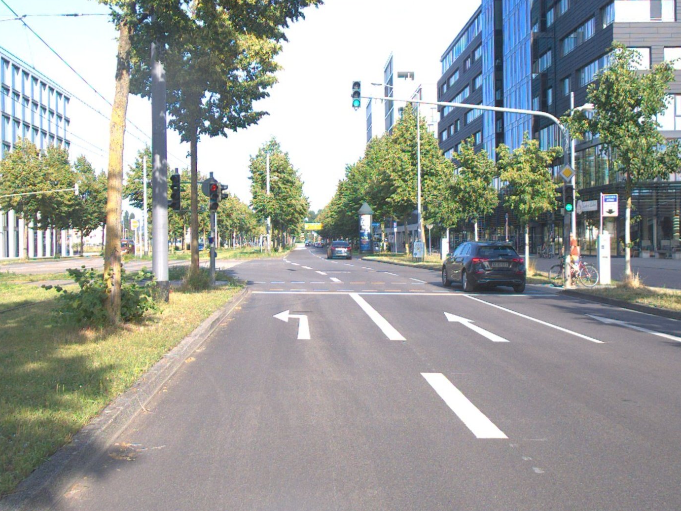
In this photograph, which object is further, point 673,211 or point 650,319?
point 673,211

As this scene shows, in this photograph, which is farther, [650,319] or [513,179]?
[513,179]

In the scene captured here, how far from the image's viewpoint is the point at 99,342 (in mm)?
10646

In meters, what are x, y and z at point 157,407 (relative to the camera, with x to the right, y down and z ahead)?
(-1.64, 1.29, 7.08)

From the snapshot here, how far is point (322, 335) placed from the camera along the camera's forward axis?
12.6m

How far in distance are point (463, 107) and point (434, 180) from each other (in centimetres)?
2350

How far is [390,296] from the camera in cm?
2128

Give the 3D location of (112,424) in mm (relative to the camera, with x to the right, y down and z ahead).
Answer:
(-1703, 1200, 5909)

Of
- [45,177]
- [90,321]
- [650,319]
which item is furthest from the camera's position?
[45,177]

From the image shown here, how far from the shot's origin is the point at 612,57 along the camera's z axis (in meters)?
21.6

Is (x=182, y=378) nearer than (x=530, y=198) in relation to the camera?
Yes

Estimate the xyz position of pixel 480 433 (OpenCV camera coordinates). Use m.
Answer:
(1.14, 1.38, 6.52)

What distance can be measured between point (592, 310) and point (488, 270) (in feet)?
16.0

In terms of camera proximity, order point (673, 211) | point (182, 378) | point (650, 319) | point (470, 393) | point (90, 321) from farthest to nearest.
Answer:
point (673, 211)
point (650, 319)
point (90, 321)
point (182, 378)
point (470, 393)

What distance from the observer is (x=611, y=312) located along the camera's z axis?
675 inches

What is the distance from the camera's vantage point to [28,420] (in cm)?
584

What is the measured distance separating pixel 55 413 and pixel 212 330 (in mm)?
6445

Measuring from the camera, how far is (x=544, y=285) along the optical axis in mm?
26370

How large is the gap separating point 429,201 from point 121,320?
38276 mm

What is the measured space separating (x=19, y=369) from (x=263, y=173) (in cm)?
6846

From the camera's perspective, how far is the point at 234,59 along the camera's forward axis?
19.5 meters

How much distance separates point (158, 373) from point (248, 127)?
16.2 m

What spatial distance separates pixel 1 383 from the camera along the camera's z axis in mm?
7532
